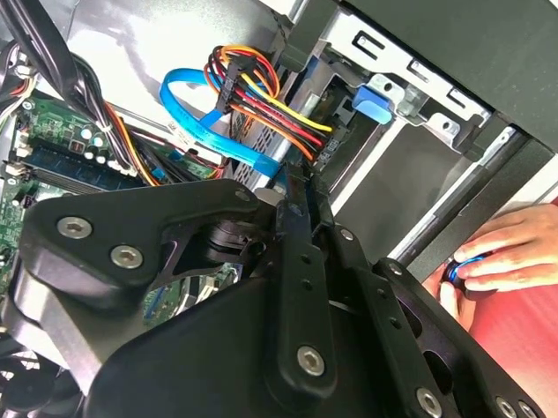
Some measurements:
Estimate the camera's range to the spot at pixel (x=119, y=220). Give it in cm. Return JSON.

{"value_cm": 8}

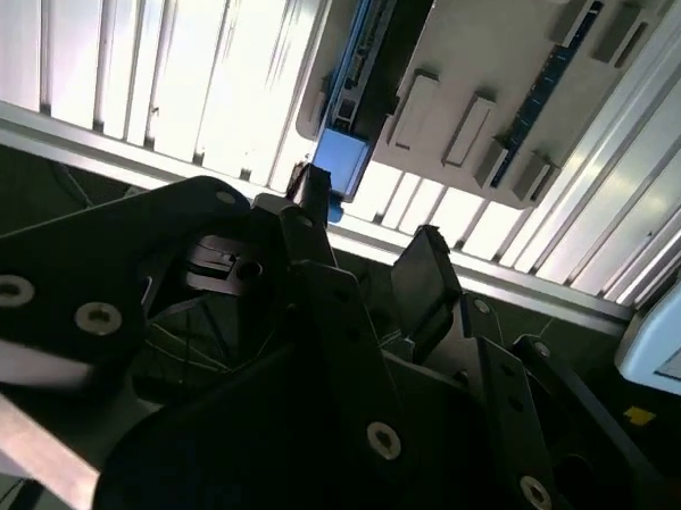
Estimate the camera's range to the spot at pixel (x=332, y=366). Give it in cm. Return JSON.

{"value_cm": 7}

